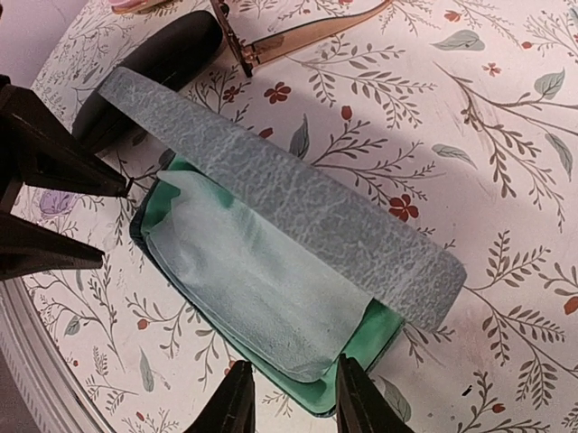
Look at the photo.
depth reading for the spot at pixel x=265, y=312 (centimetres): 14.6
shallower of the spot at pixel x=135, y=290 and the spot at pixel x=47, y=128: spot at pixel x=47, y=128
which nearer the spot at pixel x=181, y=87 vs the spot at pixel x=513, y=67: spot at pixel x=513, y=67
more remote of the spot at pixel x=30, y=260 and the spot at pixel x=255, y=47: spot at pixel x=255, y=47
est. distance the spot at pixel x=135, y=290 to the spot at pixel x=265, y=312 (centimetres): 10.3
